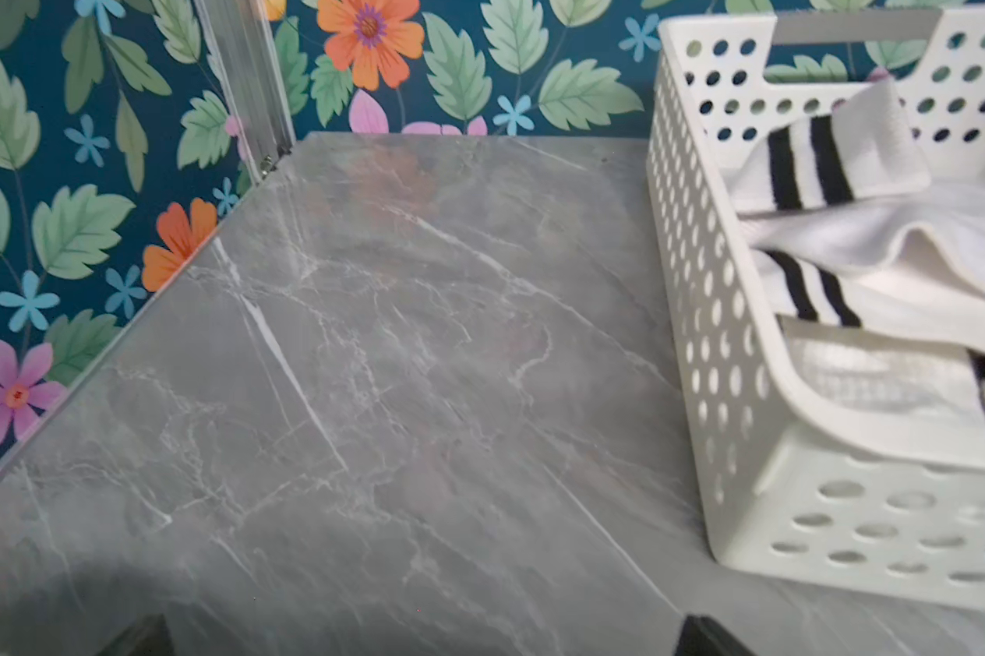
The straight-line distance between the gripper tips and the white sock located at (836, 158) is 0.269 metres.
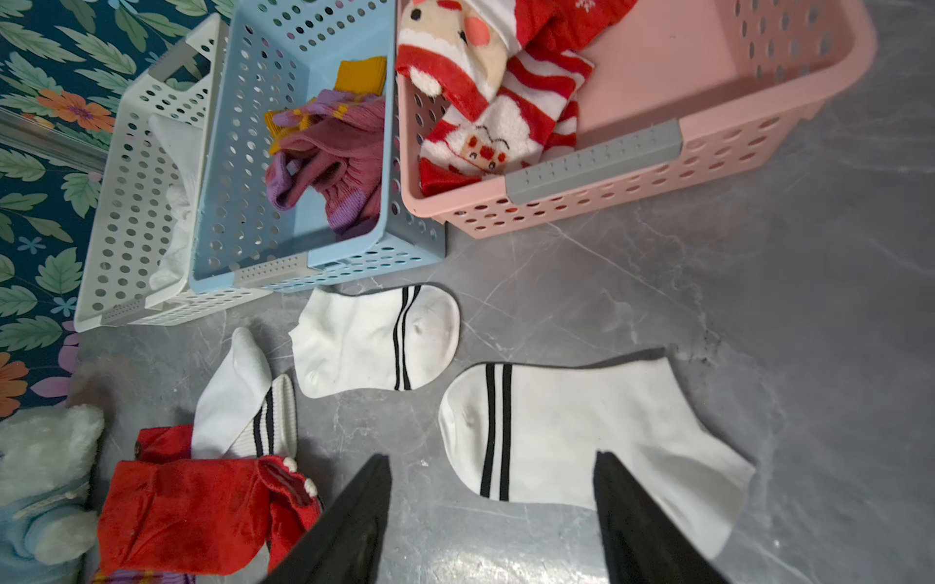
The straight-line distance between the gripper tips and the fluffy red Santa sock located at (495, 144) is 0.184 metres.
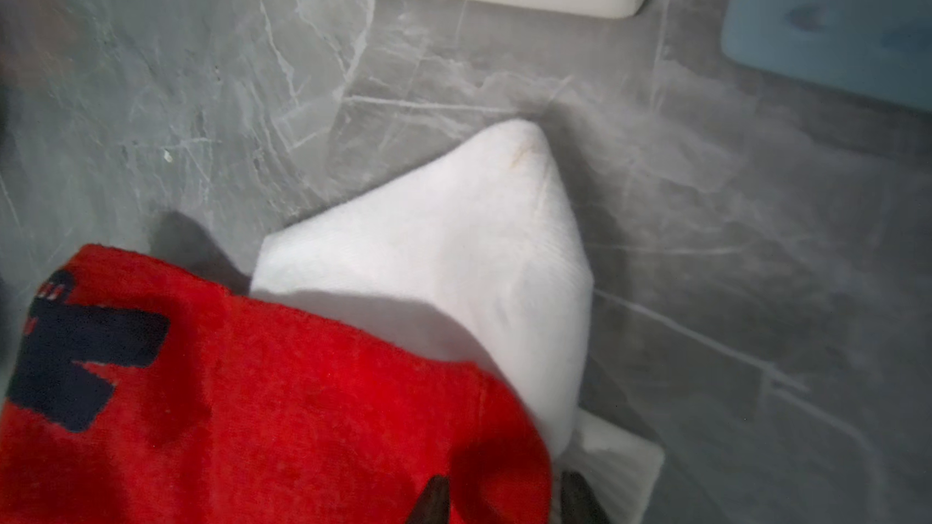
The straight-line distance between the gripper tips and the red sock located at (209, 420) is 0.094 metres.
